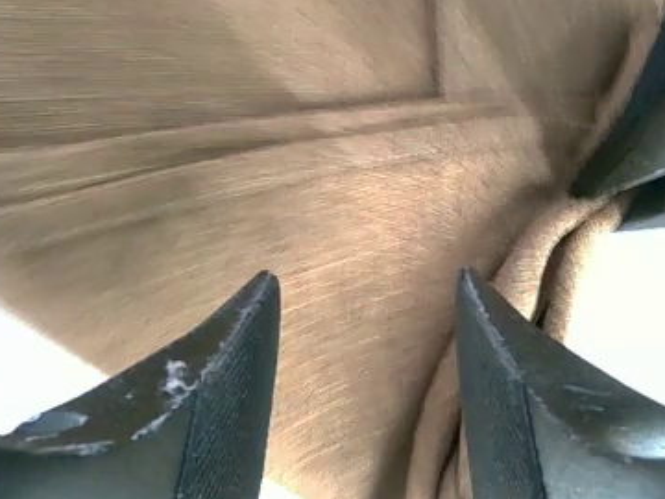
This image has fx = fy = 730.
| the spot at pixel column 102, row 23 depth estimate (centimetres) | 16.1 |
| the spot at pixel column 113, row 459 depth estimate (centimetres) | 6.1 |
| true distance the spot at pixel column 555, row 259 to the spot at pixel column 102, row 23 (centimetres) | 15.4 |
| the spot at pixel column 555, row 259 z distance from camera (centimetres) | 23.4 |
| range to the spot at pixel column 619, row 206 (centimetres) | 23.1 |
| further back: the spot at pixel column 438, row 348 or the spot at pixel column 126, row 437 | spot at pixel column 438, row 348 |
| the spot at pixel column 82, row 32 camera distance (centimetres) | 15.9 |
